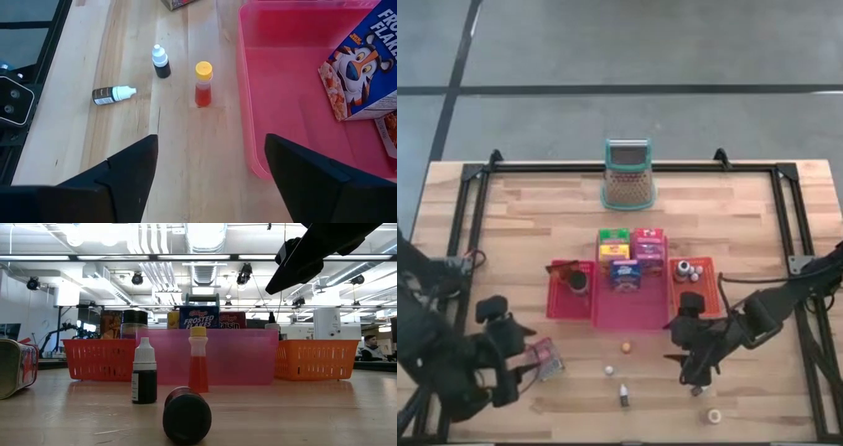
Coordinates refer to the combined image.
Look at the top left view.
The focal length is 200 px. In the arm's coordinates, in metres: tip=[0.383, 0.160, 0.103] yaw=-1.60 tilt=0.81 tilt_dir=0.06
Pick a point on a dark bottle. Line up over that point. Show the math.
Dark bottle: pixel (161, 61)
Where the gripper would land: (217, 174)
Gap right in the image ~ -0.058 m
Gap up in the image ~ 0.118 m
Image right, in the arm's axes = (cos(yaw), sin(yaw)) = (cos(-1.60), sin(-1.60)) = (-0.029, -1.000)
Image up, in the arm's axes = (-sin(yaw), cos(yaw)) = (1.000, -0.029)
Move = gap right * image right + gap up * image up = -0.058 * (-0.029, -1.000) + 0.118 * (1.000, -0.029) = (0.120, 0.055) m
New position = tip + move = (0.383, 0.160) + (0.120, 0.055) = (0.503, 0.215) m
Distance to move = sqrt(0.120**2 + 0.055**2) = 0.132 m
Lined up to begin with (within 0.02 m)? 0.132 >= 0.02, so no
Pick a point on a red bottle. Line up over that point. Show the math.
Red bottle: pixel (203, 83)
Where the gripper would land: (217, 174)
Gap right in the image ~ -0.010 m
Gap up in the image ~ 0.079 m
Image right, in the arm's axes = (cos(yaw), sin(yaw)) = (cos(-1.60), sin(-1.60)) = (-0.029, -1.000)
Image up, in the arm's axes = (-sin(yaw), cos(yaw)) = (1.000, -0.029)
Move = gap right * image right + gap up * image up = -0.010 * (-0.029, -1.000) + 0.079 * (1.000, -0.029) = (0.079, 0.008) m
New position = tip + move = (0.383, 0.160) + (0.079, 0.008) = (0.462, 0.168) m
Distance to move = sqrt(0.079**2 + 0.008**2) = 0.079 m
Lined up to begin with (within 0.02 m)? 0.079 >= 0.02, so no
